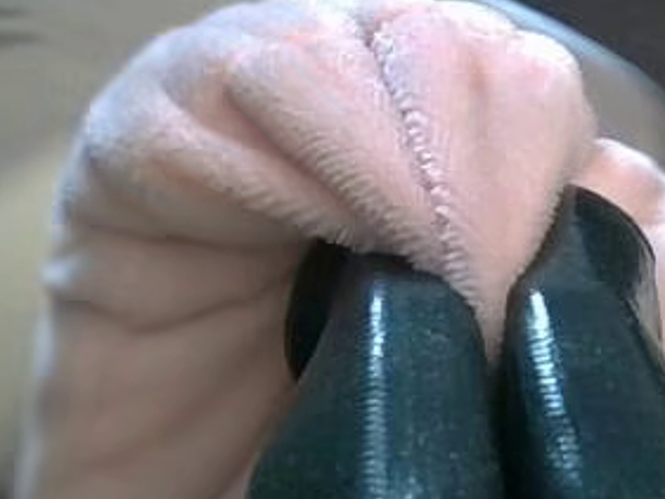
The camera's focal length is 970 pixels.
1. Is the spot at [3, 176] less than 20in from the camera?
Yep.
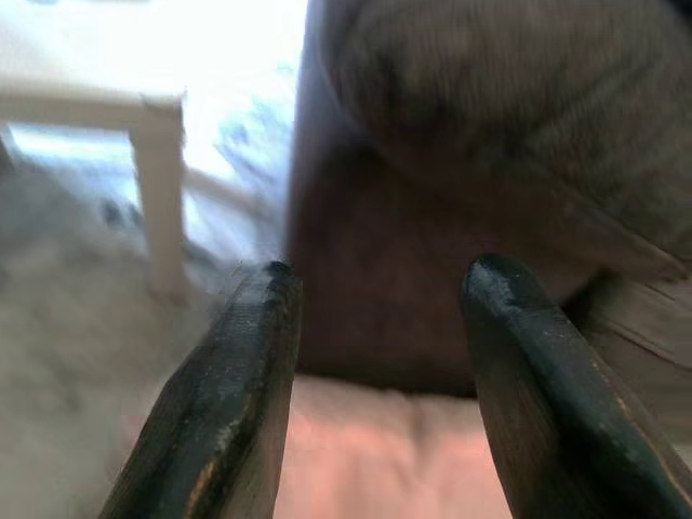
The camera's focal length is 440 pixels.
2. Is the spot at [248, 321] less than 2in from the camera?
Nope.
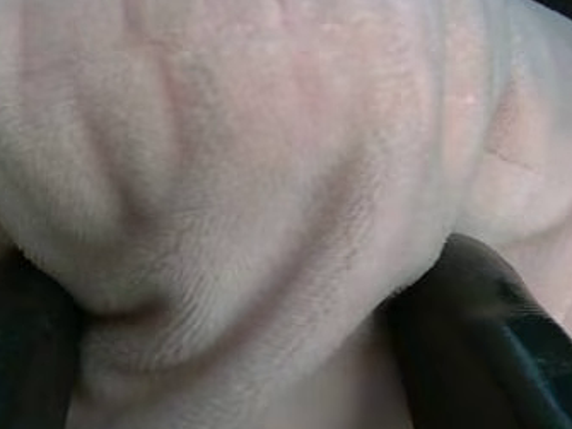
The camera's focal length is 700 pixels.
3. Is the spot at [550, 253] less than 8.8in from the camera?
Yep.
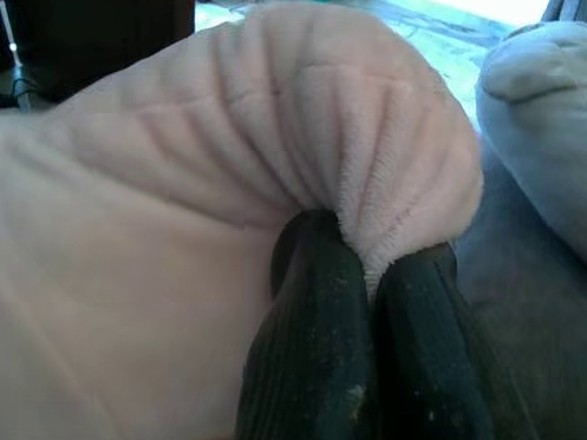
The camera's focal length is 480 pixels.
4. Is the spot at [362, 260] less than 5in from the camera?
Yep.
